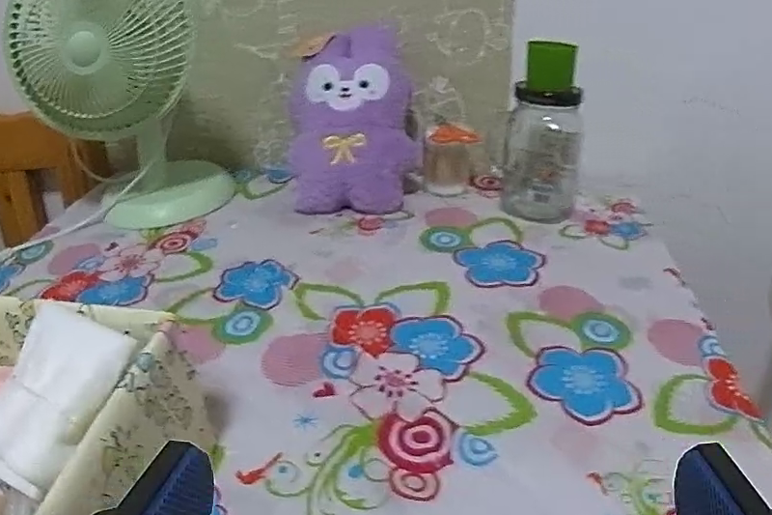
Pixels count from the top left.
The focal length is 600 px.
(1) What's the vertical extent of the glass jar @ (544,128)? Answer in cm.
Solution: Its top is 13.5 centimeters up.
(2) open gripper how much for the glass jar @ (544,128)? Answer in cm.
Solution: roughly 7.9 centimeters
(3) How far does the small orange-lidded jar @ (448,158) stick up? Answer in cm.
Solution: It's 8.2 centimeters tall.
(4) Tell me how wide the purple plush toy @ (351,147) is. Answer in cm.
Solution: 12.9 centimeters or so.
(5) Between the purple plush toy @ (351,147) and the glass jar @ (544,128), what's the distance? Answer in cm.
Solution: Best guess: 20.5 centimeters.
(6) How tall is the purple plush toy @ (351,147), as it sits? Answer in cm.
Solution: It stands 16.8 centimeters high.
